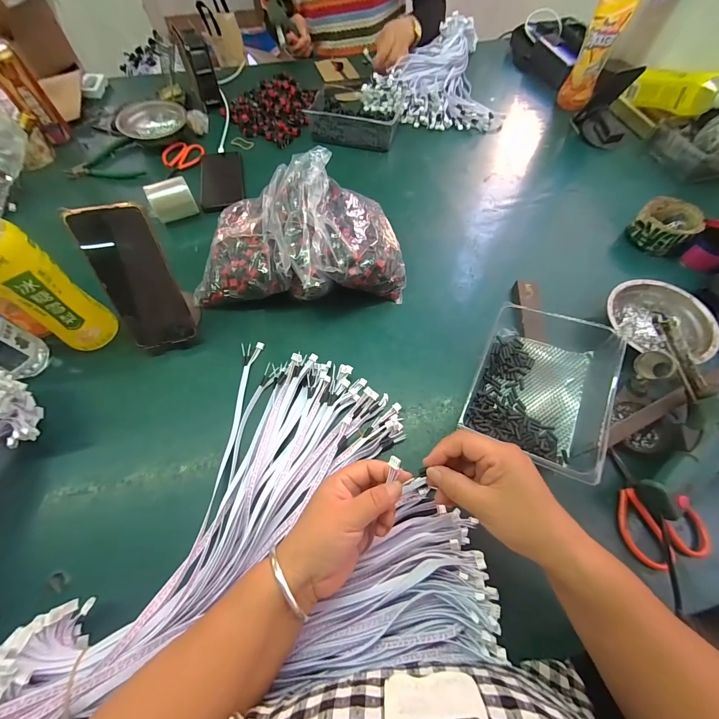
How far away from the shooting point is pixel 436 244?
20.97 inches

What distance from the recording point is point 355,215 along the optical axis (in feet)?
1.494

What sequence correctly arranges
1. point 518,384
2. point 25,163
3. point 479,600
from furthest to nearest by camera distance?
point 25,163, point 518,384, point 479,600

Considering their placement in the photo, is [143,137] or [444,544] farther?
[143,137]

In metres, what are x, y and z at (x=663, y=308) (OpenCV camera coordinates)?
(0.412, -0.069, 0.447)

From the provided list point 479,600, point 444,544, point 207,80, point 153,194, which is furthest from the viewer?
point 207,80

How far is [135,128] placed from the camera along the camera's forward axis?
0.637 m

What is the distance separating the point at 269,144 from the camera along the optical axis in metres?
0.650

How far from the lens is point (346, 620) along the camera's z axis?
0.289 m

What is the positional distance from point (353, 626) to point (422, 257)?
0.470 meters

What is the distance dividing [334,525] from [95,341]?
0.394 meters

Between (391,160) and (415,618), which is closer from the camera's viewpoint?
(415,618)

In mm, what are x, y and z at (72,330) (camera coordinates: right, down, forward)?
(-350, -36, 402)

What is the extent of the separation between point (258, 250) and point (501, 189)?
44.4 cm

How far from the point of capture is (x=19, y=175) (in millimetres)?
565

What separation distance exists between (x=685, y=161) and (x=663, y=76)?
180 mm

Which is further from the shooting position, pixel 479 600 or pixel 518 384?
pixel 518 384

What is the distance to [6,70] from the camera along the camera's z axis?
53.6 centimetres

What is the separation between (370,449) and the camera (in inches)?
14.76

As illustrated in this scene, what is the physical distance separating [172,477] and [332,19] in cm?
109.0

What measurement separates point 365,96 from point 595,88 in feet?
1.533

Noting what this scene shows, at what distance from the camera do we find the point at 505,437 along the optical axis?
1.227 ft

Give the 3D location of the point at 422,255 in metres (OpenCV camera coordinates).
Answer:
(0.099, -0.165, 0.523)
